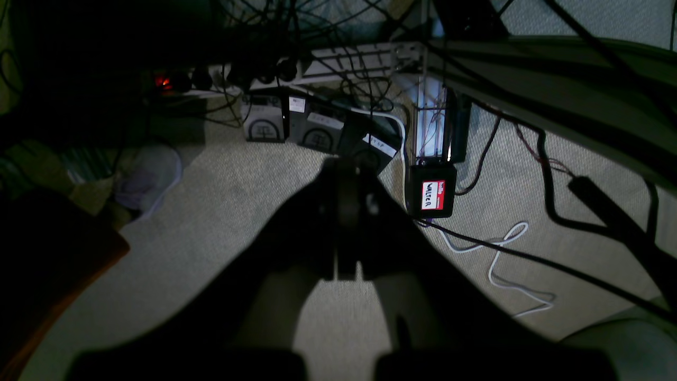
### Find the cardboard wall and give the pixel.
cardboard wall not found

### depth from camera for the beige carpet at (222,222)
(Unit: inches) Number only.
32.0

